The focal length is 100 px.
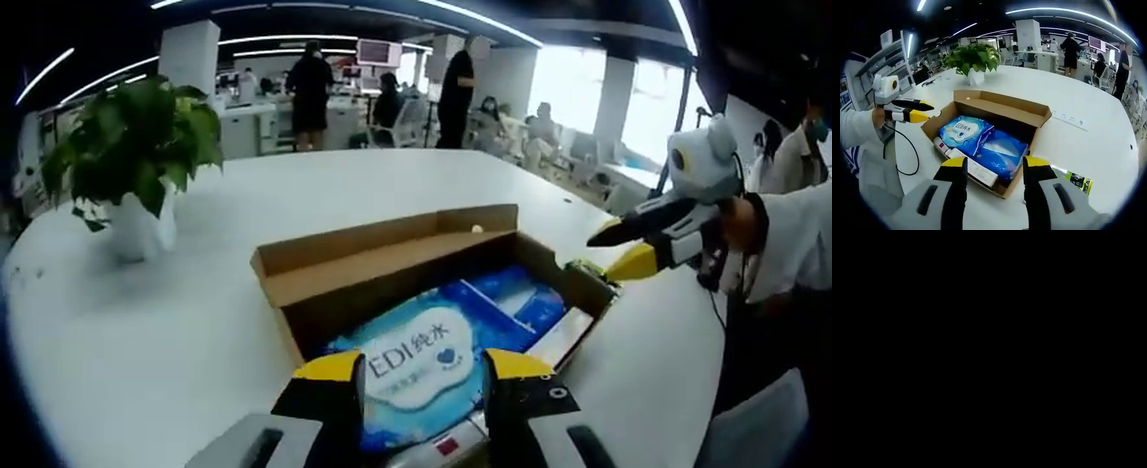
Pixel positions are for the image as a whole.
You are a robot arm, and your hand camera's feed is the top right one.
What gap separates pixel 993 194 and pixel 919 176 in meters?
0.228

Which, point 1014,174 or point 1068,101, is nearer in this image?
point 1014,174

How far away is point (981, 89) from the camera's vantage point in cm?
59.9

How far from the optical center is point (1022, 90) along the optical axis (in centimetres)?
52.3

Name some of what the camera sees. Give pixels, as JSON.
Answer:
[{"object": "small green tube", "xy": [1078, 181]}]

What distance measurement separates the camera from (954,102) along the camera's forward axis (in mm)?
338

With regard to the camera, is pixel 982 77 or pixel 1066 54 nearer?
pixel 982 77

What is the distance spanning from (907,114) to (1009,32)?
6.356 meters

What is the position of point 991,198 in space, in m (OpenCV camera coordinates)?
(-0.005, 0.185, 0.161)

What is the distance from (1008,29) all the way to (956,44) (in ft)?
11.026

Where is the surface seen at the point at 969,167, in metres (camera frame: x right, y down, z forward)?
(-0.047, 0.105, 0.169)

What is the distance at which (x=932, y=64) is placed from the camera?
4762 mm

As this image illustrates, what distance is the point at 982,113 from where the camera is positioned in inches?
10.96

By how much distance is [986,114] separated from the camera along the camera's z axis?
0.890 ft

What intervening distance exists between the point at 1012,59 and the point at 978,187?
10.287 ft

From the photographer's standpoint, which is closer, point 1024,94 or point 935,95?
point 1024,94

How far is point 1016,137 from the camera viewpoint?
23.3 centimetres

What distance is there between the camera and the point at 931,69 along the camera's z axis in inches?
180.85
